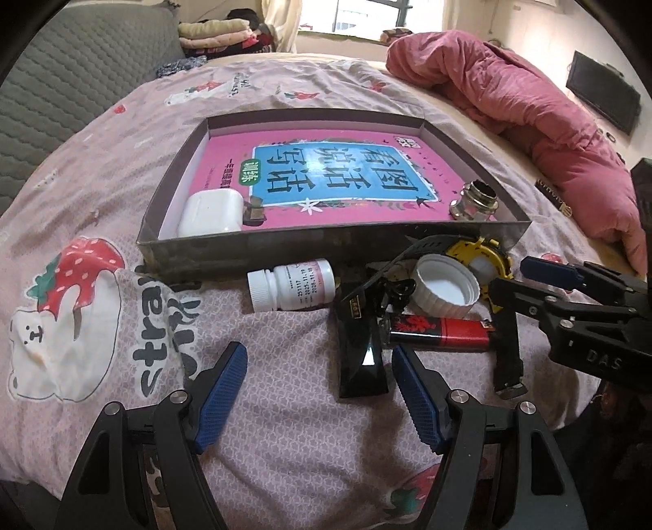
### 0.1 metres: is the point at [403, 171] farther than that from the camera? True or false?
True

